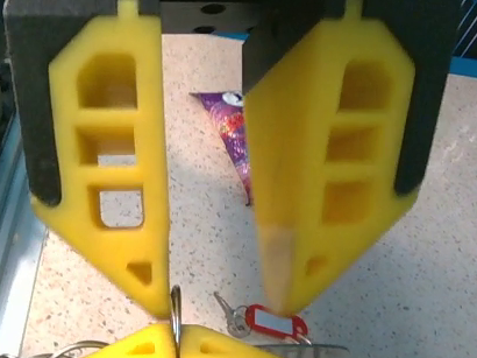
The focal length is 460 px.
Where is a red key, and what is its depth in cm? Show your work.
Pixel: (262, 321)
Edges: (244, 314), (307, 333)
Apparent span = √((307 − 244)² + (333 − 314)²) = 66 px
Physical span ≈ 5.0 cm
Depth = focal length × physical span ÷ apparent span = 460 × 5.0 ÷ 66 = 34.8 cm
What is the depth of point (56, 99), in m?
0.080
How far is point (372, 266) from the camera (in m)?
0.395
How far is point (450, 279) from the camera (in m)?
0.401
